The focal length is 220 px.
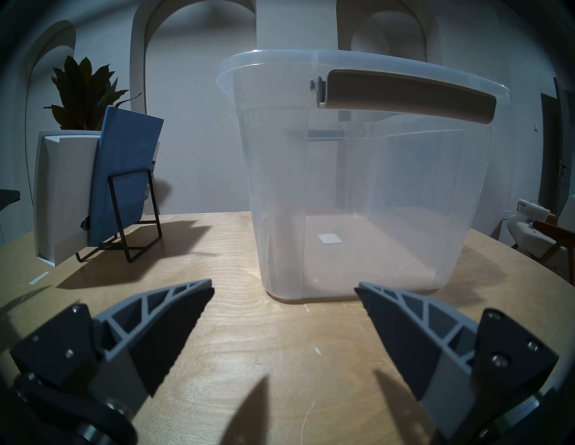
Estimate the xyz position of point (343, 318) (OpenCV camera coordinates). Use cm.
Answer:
(5.9, 9.7, 21.2)

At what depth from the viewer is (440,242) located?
208 millimetres

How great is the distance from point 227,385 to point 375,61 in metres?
0.26

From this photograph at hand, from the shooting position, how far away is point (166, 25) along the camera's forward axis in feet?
3.98

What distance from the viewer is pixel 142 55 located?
4.035 ft

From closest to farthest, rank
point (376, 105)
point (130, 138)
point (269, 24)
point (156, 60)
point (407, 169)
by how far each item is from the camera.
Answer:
point (376, 105) → point (407, 169) → point (130, 138) → point (269, 24) → point (156, 60)

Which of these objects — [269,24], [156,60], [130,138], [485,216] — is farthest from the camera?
[485,216]

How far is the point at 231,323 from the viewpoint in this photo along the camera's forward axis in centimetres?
20.8

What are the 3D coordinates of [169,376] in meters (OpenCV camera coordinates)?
(-0.089, 0.120, 0.150)

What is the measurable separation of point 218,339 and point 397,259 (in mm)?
188

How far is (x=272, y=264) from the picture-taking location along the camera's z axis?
0.22 m

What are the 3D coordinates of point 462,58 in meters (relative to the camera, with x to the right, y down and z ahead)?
(1.331, -1.222, 1.249)

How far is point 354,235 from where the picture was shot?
0.652 ft

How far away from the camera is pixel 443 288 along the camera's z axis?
24.5cm

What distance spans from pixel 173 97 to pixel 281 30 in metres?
0.83

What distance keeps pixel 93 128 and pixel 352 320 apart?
1633 millimetres

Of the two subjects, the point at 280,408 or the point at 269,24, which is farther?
the point at 269,24

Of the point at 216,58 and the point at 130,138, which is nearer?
the point at 130,138

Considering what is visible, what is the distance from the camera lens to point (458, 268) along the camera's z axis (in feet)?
0.94

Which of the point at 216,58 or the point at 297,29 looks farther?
the point at 216,58

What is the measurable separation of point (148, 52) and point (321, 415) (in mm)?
1977

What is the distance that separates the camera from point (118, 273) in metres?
0.29
